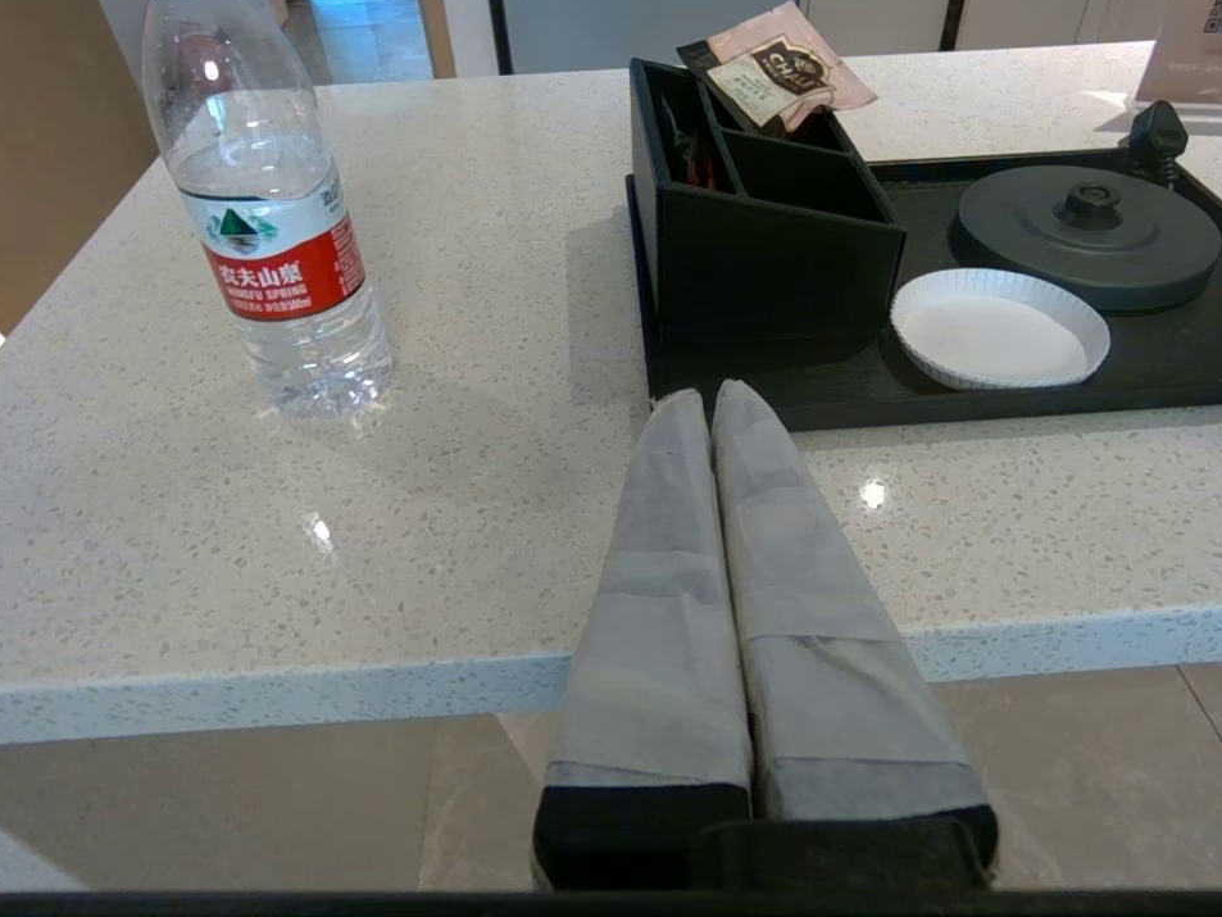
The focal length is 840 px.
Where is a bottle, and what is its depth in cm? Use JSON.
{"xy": [223, 75], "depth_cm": 30.2}
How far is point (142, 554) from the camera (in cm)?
35.4
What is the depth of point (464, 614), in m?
0.33
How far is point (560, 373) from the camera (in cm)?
43.0
